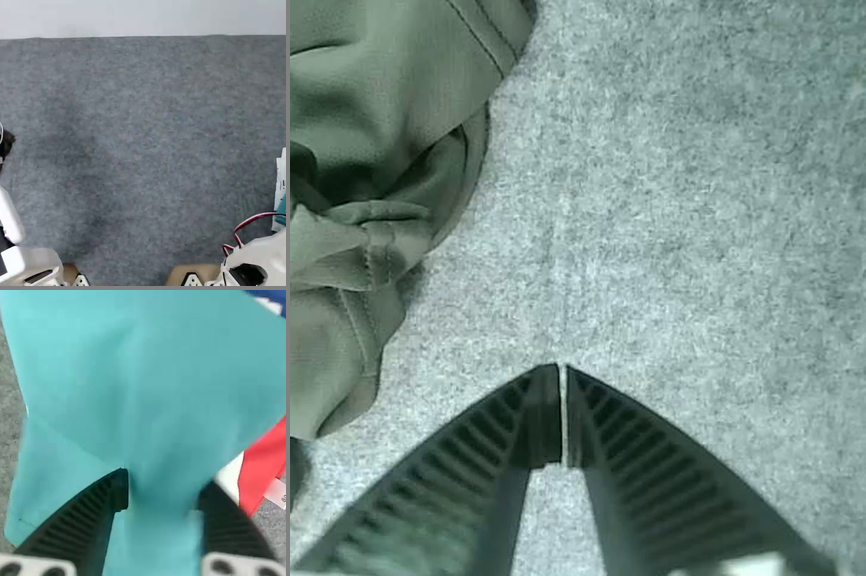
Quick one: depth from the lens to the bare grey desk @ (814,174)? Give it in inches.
7.8 in
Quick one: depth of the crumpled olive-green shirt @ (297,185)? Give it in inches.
6.2 in
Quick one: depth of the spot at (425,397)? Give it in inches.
9.0 in
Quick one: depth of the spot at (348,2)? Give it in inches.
6.8 in
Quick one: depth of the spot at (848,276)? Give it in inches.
8.4 in
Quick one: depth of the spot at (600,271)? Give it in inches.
8.3 in
